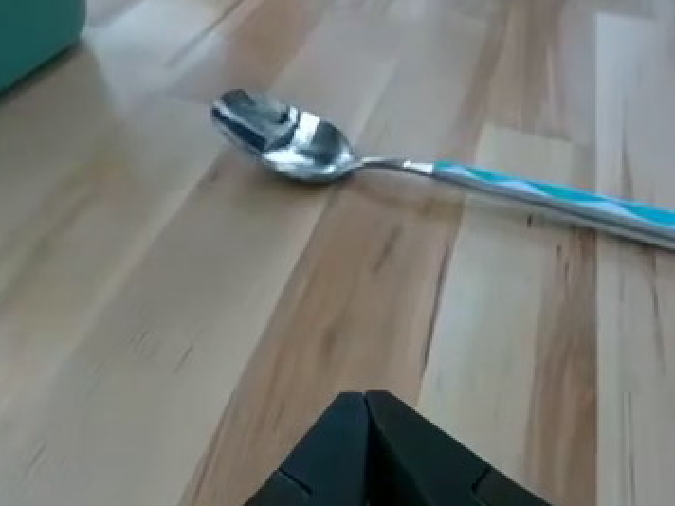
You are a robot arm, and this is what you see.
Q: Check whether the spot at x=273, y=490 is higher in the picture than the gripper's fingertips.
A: No.
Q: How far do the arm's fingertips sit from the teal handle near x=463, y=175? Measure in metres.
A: 0.124 metres.
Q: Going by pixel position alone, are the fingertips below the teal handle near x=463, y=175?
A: Yes.
